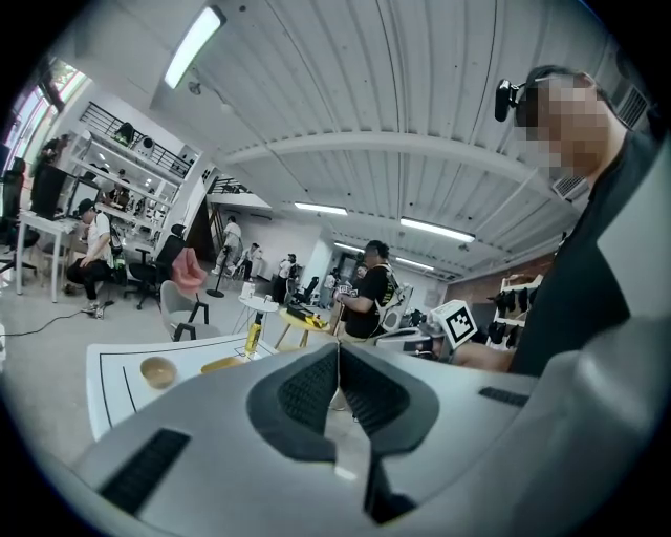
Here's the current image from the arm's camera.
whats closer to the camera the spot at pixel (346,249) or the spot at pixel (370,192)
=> The spot at pixel (370,192).
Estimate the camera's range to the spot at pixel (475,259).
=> 334 centimeters.
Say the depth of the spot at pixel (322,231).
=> 457 centimeters.
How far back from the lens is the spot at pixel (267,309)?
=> 165 centimeters.
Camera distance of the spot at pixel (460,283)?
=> 433 centimeters.
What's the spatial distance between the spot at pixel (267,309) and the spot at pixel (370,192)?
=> 246 centimeters.
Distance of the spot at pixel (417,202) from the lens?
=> 239 centimeters.
